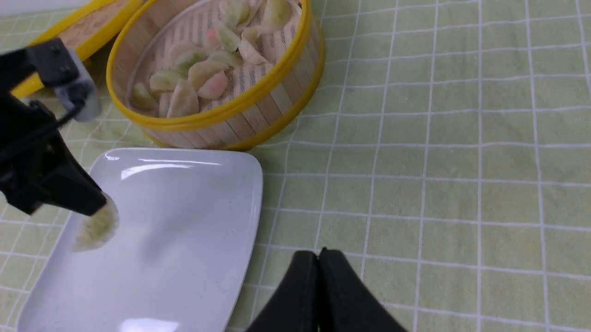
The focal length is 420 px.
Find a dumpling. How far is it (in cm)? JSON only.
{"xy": [183, 107], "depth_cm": 48.7}
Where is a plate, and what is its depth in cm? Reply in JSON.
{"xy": [157, 282], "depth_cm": 43.1}
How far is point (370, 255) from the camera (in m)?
0.377
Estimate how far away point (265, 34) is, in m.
0.524
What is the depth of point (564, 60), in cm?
41.3
